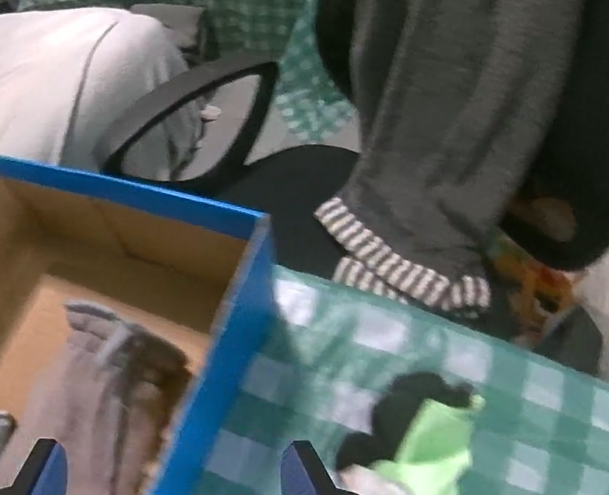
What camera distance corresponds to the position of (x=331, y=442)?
28.3 cm

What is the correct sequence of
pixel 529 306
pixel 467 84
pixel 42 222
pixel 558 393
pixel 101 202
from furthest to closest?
pixel 529 306
pixel 467 84
pixel 42 222
pixel 558 393
pixel 101 202

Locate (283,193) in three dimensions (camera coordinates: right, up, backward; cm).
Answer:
(-2.9, 7.9, -66.8)

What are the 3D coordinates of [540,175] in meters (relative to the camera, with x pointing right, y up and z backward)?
(0.281, 0.094, -0.480)

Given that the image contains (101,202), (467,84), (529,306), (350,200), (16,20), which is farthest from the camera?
(16,20)

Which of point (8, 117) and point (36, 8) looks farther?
point (36, 8)

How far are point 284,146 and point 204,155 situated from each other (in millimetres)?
244

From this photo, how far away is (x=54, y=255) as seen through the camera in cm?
35.2

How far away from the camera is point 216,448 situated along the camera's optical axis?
0.28 meters

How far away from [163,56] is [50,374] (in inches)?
41.50

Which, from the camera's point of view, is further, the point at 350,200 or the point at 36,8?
the point at 36,8

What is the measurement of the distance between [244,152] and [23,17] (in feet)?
3.29

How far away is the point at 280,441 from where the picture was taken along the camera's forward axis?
282 millimetres

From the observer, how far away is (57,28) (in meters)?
1.02

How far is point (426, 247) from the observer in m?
0.60

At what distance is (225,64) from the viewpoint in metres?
0.60

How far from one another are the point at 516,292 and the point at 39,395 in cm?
80.3

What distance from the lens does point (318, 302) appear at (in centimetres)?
33.4

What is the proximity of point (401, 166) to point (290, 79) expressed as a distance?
38.40 inches

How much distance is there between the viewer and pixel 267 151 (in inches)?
53.70

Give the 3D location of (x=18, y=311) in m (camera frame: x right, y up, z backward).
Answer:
(-0.238, -0.048, -0.325)

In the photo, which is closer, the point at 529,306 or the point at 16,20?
the point at 529,306

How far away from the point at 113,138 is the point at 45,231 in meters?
0.21
